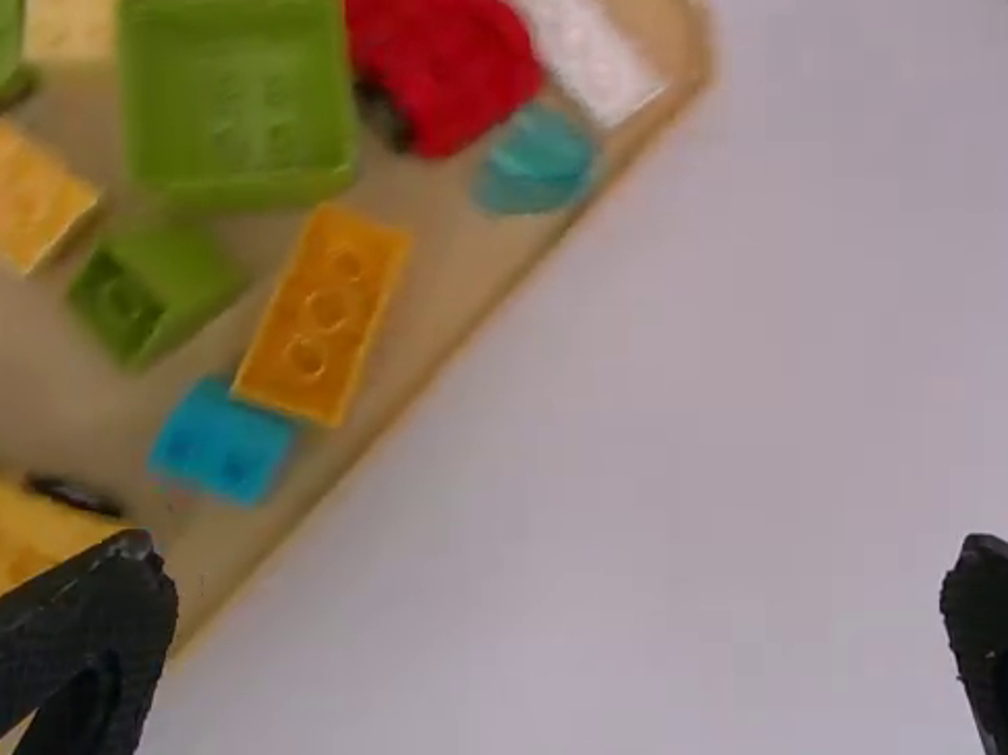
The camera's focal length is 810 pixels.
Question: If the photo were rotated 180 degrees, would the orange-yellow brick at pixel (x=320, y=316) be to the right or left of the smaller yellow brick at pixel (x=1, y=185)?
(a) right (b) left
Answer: (b)

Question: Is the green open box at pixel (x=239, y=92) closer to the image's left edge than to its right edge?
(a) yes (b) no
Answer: (a)

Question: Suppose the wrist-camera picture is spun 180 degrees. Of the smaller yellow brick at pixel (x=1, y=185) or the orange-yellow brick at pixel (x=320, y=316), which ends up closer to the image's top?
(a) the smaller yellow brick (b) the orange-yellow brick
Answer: (b)

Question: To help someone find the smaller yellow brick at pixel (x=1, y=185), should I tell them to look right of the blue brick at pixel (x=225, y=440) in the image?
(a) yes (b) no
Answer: (b)

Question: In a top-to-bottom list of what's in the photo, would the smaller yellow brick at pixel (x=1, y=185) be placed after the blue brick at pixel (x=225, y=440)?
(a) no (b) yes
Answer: (a)

